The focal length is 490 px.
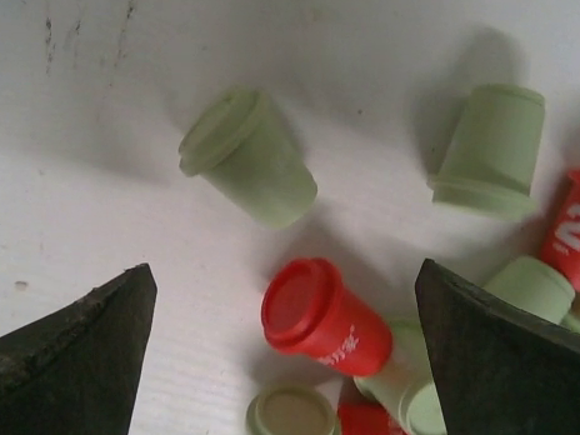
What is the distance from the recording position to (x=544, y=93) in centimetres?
18.6

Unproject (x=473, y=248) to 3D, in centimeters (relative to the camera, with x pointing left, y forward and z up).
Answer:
(-7.1, 19.7, -1.2)

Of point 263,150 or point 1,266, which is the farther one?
point 1,266

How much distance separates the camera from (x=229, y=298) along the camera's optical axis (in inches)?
7.42

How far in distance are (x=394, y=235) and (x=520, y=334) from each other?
100mm

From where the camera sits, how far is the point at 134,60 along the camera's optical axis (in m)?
0.16

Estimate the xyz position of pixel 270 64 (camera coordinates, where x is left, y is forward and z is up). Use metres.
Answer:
(0.007, 0.169, 0.053)

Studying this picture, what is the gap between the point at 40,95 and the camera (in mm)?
161

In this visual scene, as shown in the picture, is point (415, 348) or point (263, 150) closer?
point (263, 150)

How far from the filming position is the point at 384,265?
0.19m

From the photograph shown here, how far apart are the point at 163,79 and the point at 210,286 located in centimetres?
7.8

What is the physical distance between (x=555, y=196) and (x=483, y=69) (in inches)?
2.31

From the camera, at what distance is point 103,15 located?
6.21 inches

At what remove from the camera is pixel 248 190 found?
152 mm

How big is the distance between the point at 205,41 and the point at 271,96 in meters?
0.03

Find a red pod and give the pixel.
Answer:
[320, 309]

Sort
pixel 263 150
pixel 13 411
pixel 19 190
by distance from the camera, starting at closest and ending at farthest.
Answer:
1. pixel 13 411
2. pixel 263 150
3. pixel 19 190

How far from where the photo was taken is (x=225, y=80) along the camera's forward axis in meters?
0.17
